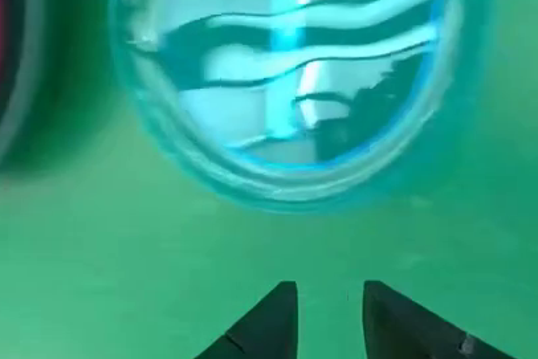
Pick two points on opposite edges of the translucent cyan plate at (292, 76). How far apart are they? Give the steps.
Real span ≈ 14.9 cm
Edges: (137, 96), (451, 96)
Span in pixels = 451 - 137 = 314 px
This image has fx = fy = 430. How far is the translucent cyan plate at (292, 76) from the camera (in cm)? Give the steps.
Distance = focal length × real span / span in pixels = 430 × 14.9 / 314 = 20.4 cm
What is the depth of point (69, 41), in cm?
22.2
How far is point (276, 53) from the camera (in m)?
0.19
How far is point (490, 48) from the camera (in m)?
0.16
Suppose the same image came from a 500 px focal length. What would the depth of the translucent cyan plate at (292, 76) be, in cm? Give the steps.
Distance = focal length × real span / span in pixels = 500 × 14.9 / 314 = 23.7 cm
